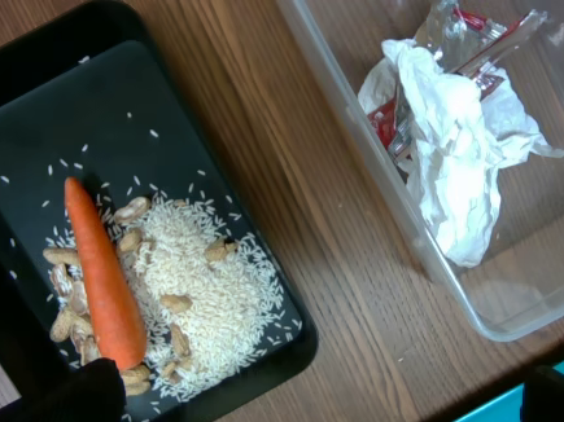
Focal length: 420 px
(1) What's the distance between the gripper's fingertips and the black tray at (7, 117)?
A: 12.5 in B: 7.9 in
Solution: A
